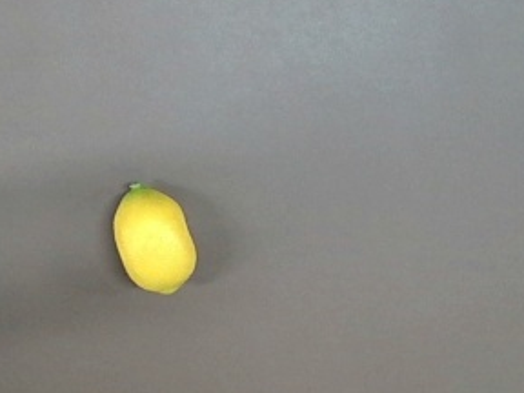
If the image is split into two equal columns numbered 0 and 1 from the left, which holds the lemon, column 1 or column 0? Column 0
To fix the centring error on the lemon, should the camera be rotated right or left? Left
